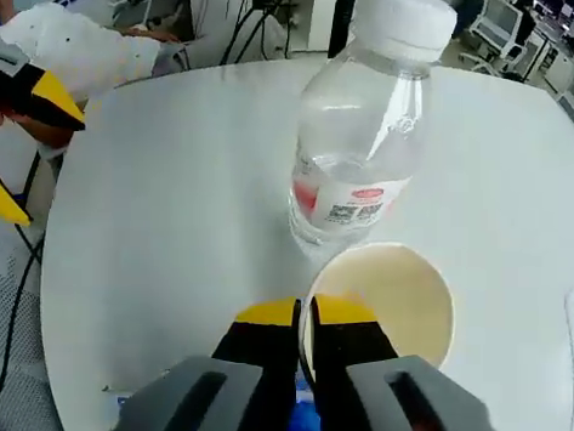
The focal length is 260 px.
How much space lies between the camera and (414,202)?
0.717 feet

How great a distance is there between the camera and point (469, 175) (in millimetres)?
238

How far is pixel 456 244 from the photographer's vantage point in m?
0.201

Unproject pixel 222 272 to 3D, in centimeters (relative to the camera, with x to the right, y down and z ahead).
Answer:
(-4.7, 4.3, 18.3)

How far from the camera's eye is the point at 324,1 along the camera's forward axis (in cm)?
114.0

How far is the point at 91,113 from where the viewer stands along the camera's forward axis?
25.2 centimetres

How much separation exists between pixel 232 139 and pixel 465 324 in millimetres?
278

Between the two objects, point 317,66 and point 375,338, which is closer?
point 375,338

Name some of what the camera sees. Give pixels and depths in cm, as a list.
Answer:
- paper cup [382, 305]: 11.4 cm

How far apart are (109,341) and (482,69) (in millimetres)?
3210

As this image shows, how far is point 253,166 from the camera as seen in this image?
22.6 centimetres

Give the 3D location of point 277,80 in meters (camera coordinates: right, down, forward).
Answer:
(-0.013, -0.166, 0.286)

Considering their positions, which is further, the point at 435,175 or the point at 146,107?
the point at 146,107

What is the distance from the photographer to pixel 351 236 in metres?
0.148

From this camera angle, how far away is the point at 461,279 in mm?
185

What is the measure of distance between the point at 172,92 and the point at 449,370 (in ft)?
1.345

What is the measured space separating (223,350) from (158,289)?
131 millimetres

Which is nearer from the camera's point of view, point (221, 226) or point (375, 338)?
point (375, 338)
